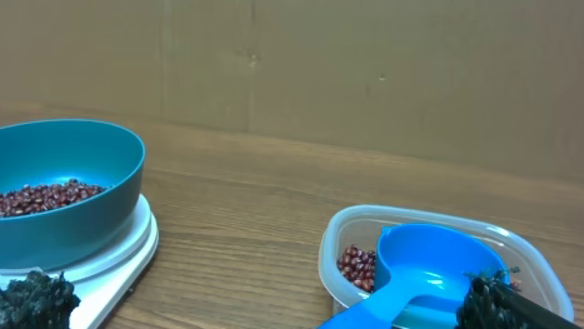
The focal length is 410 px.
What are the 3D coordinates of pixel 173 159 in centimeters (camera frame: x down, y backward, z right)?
(-0.7, -54.5, -16.2)

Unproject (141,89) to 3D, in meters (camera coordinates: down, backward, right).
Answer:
(-0.123, -0.648, -0.246)

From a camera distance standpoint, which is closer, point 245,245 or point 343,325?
point 343,325

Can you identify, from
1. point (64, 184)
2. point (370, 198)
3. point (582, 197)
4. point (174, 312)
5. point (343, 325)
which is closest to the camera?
point (343, 325)

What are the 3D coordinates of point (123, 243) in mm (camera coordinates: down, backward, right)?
(65, -328, -139)

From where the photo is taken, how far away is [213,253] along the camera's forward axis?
0.384 m

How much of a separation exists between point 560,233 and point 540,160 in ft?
0.497

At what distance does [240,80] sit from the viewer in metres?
0.612

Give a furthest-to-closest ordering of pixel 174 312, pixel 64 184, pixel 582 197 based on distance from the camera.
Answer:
pixel 582 197
pixel 64 184
pixel 174 312

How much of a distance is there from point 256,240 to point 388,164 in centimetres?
26.0

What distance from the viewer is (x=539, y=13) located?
19.88 inches

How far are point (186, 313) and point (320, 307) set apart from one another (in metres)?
0.108

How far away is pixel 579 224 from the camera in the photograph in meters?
0.484

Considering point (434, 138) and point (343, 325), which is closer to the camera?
point (343, 325)

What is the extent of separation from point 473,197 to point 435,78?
0.543 feet

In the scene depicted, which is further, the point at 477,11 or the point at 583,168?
the point at 583,168

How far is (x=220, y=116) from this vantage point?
25.34 inches

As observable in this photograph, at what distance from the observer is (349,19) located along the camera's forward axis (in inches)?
21.56

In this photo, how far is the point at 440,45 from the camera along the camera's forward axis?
542 mm

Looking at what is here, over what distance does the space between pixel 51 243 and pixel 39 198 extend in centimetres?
9.2

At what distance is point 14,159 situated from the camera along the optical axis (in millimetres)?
363

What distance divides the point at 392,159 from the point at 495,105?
154 millimetres

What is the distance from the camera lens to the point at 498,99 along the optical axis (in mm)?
558
